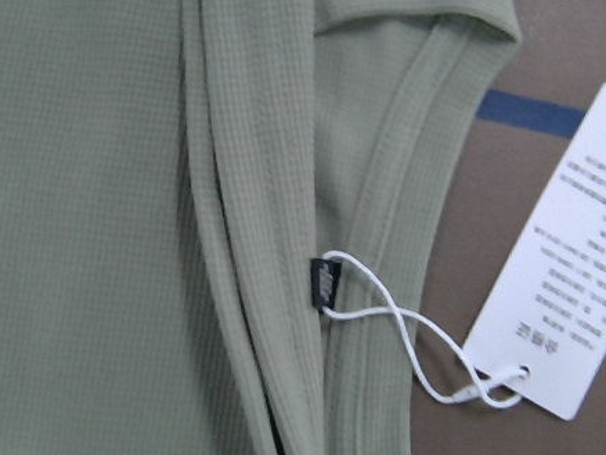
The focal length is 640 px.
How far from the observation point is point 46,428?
182mm

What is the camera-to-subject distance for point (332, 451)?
0.610 feet

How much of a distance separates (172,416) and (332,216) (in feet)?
0.249

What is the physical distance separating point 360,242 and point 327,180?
0.84 inches

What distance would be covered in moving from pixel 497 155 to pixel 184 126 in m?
0.097

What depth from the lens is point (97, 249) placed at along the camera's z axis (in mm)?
188

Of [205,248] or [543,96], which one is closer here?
[205,248]

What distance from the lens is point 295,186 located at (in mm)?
189

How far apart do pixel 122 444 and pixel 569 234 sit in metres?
0.150

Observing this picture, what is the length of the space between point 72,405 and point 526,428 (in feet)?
0.447

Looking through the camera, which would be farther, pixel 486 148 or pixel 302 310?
pixel 486 148

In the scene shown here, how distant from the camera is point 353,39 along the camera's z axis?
0.201 m

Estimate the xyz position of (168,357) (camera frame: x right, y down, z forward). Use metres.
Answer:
(-0.040, 0.038, 0.185)

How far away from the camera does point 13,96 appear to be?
192 mm

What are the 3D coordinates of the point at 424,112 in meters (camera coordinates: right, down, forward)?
(0.037, -0.035, 0.199)

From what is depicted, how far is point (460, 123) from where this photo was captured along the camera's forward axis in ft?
0.656

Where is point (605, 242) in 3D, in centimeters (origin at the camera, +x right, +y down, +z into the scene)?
(9.4, 0.5, 20.2)

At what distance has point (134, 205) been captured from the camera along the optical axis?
7.51 inches

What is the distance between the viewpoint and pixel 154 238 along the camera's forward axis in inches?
7.47

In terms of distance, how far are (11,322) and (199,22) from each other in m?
0.106
